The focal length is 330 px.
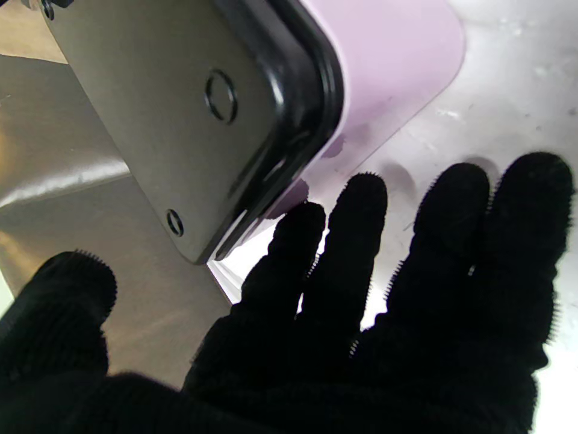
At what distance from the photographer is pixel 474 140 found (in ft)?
0.369

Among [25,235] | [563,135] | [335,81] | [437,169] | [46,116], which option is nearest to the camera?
[335,81]

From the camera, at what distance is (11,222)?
1.134 ft

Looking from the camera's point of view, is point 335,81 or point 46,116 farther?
point 46,116

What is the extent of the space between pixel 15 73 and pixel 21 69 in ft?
0.034

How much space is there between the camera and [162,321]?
0.357 meters

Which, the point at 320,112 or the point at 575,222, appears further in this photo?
the point at 575,222

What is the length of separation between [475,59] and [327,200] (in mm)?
93

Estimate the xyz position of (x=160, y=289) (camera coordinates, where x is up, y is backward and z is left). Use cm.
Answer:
(-8.3, -37.3, 14.8)

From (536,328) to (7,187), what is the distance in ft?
1.564

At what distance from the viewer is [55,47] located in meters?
0.498

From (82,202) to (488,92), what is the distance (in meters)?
0.421

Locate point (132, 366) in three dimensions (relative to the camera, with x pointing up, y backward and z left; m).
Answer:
(-0.151, -0.326, 0.159)

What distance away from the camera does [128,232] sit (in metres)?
0.391

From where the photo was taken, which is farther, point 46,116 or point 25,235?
point 46,116

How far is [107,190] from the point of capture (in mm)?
408

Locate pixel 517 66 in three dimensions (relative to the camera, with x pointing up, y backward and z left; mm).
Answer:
(43, -96, -66)

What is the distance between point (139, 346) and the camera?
1.104 ft

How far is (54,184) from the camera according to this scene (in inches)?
15.20

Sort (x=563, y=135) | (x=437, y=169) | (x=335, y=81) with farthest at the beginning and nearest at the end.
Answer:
(x=437, y=169), (x=563, y=135), (x=335, y=81)

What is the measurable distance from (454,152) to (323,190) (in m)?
0.072

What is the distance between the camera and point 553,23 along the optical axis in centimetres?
8.6

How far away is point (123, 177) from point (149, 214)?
65mm
